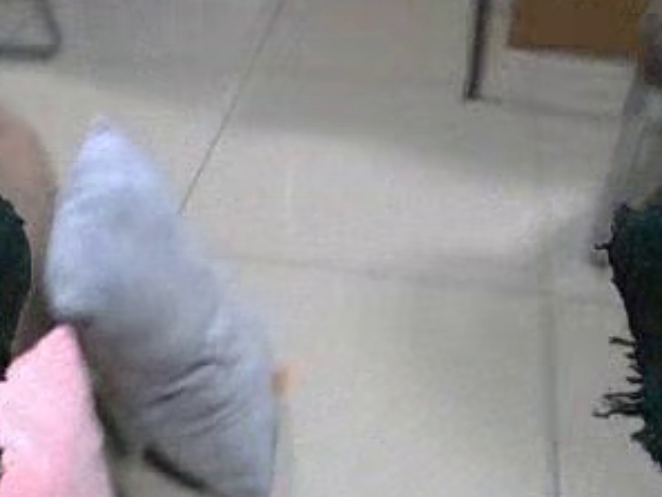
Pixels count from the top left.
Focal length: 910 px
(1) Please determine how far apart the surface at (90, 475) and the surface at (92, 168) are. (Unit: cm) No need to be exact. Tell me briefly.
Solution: Around 30 centimeters.
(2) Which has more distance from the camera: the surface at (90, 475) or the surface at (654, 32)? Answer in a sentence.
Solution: The farther one is the surface at (654, 32).
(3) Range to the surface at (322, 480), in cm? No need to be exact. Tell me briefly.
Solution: 105 centimeters from the camera.
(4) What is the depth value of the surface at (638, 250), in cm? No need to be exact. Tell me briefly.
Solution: Roughly 10 centimeters.
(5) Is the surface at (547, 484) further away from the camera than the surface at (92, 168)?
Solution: yep
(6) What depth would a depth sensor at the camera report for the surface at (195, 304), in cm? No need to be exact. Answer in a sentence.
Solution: Its depth is about 90 centimeters.
